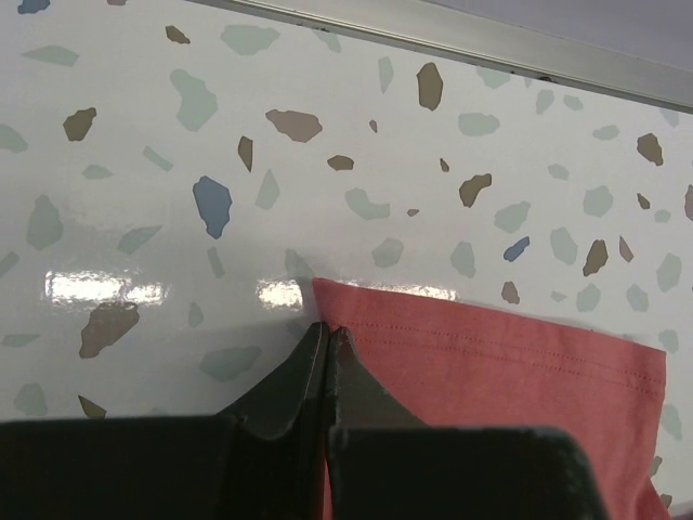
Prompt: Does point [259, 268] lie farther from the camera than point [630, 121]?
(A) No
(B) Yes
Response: (A)

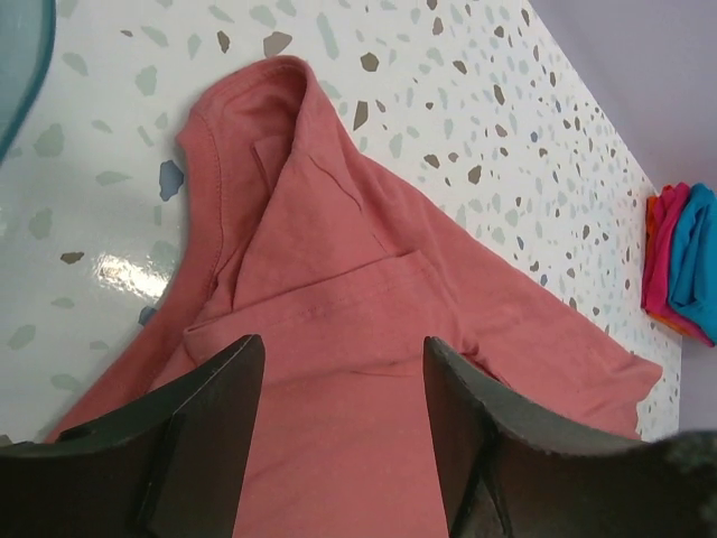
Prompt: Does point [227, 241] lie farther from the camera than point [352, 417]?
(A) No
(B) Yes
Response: (A)

